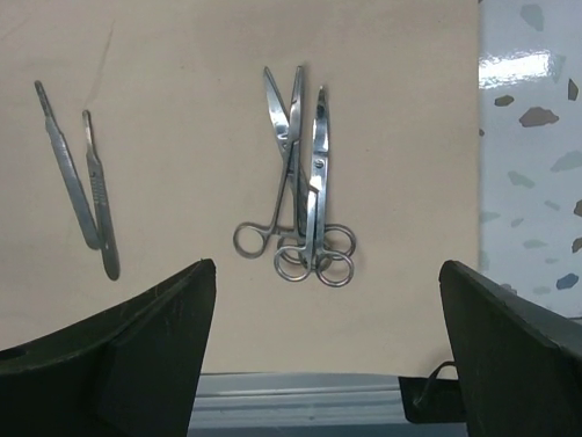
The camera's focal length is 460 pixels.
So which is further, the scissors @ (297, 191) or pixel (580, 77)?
the scissors @ (297, 191)
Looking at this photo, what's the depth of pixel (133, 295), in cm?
~37.1 cm
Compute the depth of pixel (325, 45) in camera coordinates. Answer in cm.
~24.7 cm
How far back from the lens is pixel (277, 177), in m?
~0.296 m
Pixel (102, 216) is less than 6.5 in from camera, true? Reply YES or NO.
NO
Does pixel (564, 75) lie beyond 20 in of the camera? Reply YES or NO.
NO
